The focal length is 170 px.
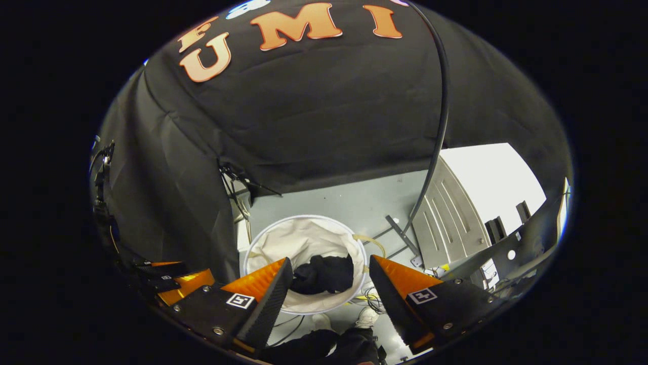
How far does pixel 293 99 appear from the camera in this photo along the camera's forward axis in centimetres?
69.8

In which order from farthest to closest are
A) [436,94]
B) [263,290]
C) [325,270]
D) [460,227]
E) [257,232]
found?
[257,232] > [436,94] > [325,270] > [460,227] > [263,290]

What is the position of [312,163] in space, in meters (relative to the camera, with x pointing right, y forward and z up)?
(-0.092, 1.068, 0.171)

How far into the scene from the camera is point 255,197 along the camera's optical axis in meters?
1.34

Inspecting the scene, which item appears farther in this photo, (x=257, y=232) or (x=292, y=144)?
(x=257, y=232)

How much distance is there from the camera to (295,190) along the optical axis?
1248 millimetres

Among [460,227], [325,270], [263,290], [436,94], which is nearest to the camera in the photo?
[263,290]

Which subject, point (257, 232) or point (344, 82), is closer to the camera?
point (344, 82)

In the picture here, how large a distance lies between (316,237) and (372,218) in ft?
1.65

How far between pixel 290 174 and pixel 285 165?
0.10m

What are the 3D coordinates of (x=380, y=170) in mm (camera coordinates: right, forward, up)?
(409, 1143, 138)

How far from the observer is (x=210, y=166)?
2.995ft

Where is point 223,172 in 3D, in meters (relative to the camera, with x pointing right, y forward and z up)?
(-0.750, 1.010, 0.116)

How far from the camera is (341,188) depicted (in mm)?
1185

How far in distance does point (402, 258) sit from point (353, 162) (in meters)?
0.79

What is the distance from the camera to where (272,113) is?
0.75 m

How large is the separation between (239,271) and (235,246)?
21.9 centimetres

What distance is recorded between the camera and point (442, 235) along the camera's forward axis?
0.52 meters

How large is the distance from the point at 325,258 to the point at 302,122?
78.1cm

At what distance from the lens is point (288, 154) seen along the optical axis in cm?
98.8

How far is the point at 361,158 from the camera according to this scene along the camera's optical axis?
1056 millimetres

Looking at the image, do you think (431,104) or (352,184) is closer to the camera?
(431,104)

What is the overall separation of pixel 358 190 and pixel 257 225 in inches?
32.45
